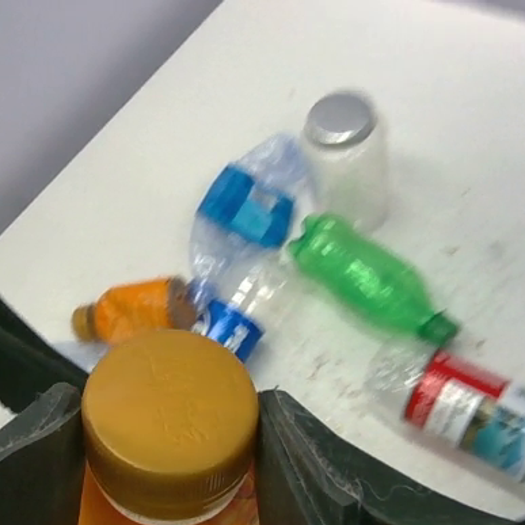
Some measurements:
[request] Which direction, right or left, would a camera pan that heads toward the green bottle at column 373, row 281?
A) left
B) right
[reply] B
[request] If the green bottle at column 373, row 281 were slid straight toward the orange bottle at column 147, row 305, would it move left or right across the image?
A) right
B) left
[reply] B
